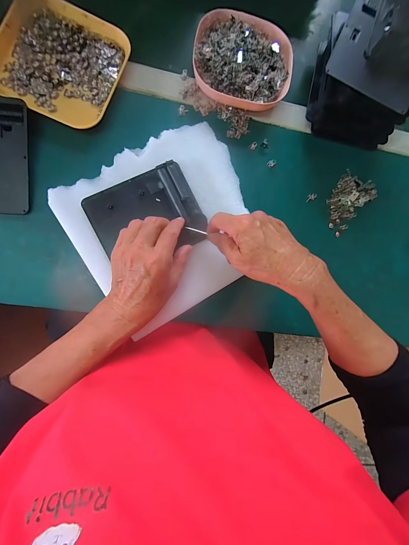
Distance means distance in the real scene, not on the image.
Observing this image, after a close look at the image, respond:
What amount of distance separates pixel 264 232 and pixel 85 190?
225 millimetres

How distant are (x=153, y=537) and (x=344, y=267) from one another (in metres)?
0.374

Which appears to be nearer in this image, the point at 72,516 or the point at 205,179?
the point at 72,516

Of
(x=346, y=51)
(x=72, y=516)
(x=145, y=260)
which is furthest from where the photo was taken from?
(x=346, y=51)

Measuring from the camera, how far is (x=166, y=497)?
154 millimetres

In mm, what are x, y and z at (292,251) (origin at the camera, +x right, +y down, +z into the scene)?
(90, -22, 252)

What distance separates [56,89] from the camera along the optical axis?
0.308 metres

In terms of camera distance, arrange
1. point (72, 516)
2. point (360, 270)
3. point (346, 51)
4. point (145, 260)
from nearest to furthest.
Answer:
point (72, 516) → point (145, 260) → point (346, 51) → point (360, 270)

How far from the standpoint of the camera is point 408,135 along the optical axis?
399 mm

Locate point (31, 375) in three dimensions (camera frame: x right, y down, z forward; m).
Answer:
(-0.174, 0.103, 0.244)

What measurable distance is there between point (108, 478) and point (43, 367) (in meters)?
0.138

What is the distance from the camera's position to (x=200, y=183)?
1.091 feet

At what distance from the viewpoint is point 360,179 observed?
14.96 inches

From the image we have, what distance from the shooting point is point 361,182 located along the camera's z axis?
0.377 metres

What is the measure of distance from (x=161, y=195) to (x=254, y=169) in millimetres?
142

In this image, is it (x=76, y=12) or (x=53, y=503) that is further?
(x=76, y=12)

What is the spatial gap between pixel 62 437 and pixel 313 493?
0.187 meters

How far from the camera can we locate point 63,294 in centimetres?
31.1

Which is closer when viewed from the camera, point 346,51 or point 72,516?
point 72,516

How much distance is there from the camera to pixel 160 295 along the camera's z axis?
0.270 m

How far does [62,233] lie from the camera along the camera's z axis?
0.991 ft

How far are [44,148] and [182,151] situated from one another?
171mm

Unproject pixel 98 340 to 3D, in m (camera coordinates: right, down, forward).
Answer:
(-0.113, 0.072, 0.258)
